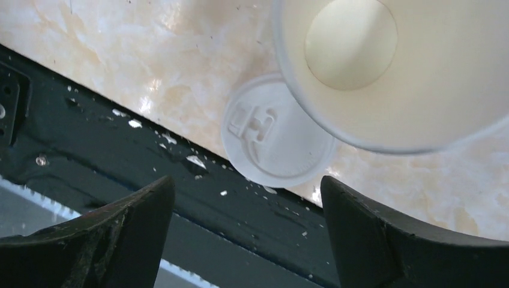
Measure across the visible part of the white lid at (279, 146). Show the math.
Physical size ~ 9.2 cm
Edge pixels: (232, 93), (308, 179)
Size in the image = sqrt((308 - 232)**2 + (179 - 93)**2) = 115 px
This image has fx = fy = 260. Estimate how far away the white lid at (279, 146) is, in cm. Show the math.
Distance from the camera = focal length * physical size / size in the image = 260 * 9.2 / 115 = 20.8 cm
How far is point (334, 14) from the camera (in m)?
0.176
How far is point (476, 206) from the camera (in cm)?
19.8
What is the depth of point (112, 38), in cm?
20.3
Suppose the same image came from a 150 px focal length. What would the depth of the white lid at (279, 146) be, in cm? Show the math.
Distance from the camera = focal length * physical size / size in the image = 150 * 9.2 / 115 = 12.0 cm
